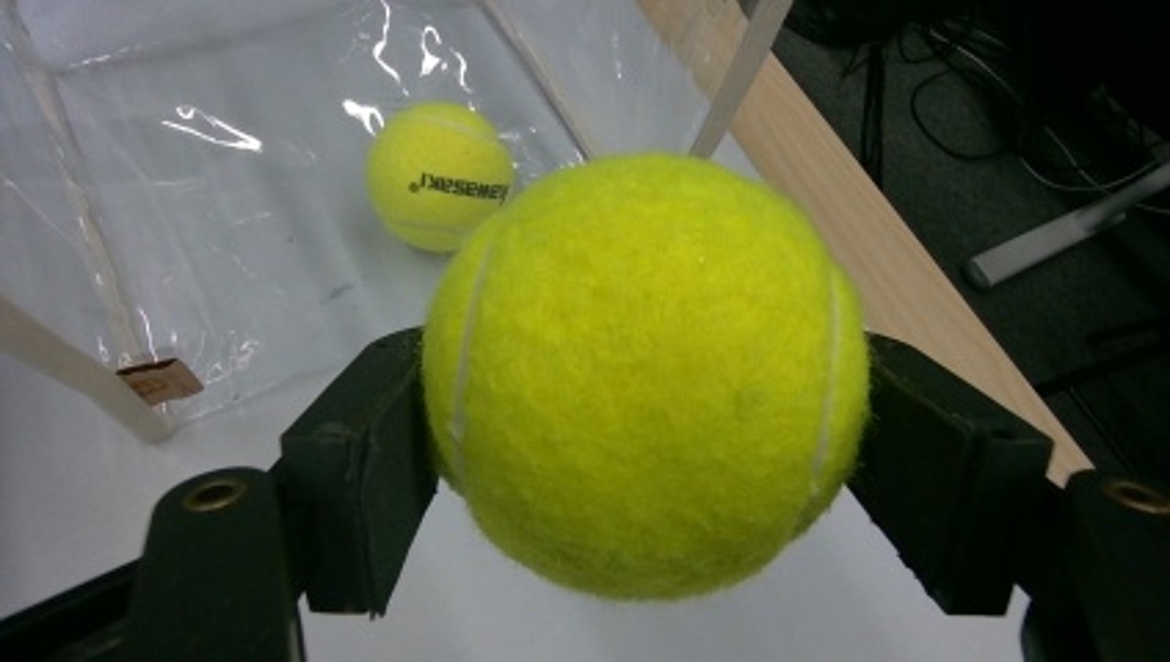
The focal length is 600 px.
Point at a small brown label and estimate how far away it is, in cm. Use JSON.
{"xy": [161, 379], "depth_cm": 20.6}
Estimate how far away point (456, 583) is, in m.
0.24
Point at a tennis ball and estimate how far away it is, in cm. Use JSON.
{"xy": [440, 158], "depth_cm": 24.7}
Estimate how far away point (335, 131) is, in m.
0.32
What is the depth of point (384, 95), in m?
0.33
